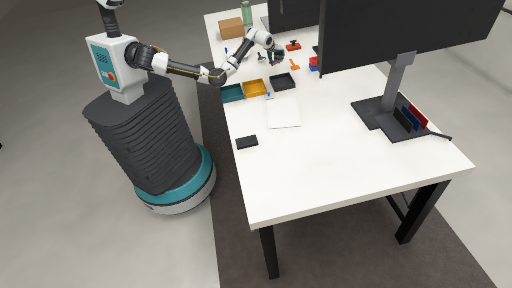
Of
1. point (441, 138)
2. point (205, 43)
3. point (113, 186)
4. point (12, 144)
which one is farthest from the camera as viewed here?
point (205, 43)

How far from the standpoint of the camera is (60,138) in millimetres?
2630

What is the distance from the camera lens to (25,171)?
2379 mm

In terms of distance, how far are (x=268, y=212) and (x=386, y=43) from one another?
2.522 ft

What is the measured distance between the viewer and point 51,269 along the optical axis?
5.765 ft

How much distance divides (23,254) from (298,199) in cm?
194.2

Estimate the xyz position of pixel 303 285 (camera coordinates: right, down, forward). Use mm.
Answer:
(260, 775, 1532)

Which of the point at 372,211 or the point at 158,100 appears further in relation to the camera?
the point at 372,211

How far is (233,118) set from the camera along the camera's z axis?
56.13 inches

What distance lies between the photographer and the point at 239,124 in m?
1.390

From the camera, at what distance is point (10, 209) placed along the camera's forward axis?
83.37 inches

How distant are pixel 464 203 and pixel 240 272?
4.779 feet

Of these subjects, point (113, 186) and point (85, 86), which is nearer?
point (113, 186)

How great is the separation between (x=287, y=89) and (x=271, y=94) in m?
0.099

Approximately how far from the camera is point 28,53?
4016 mm

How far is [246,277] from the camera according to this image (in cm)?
159.3

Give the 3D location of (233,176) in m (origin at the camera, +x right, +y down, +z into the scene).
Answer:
(-0.169, 0.243, 2.096)

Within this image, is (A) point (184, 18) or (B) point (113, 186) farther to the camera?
(A) point (184, 18)

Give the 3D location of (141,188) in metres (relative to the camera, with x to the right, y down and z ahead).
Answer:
(-0.724, 0.282, 1.770)

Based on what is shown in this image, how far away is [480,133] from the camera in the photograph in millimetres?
2130

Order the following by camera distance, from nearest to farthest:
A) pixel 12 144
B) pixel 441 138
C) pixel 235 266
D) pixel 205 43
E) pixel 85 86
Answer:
1. pixel 441 138
2. pixel 235 266
3. pixel 12 144
4. pixel 85 86
5. pixel 205 43

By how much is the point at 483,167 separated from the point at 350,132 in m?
1.327

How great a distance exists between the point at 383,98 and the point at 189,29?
3408mm
